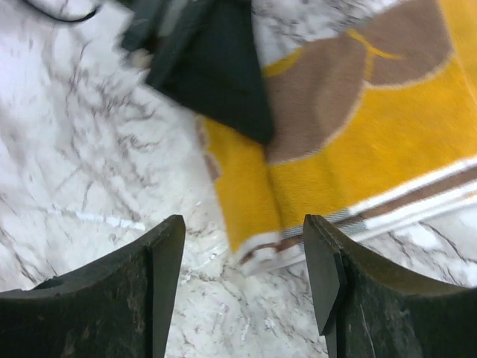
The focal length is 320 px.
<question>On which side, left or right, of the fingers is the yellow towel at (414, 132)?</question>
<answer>Right.</answer>
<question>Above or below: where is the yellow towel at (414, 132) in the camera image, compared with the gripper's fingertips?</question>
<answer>Above.</answer>
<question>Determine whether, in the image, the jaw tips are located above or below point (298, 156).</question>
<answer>Below.</answer>
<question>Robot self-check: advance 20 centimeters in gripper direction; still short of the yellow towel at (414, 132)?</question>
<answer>Nope.</answer>
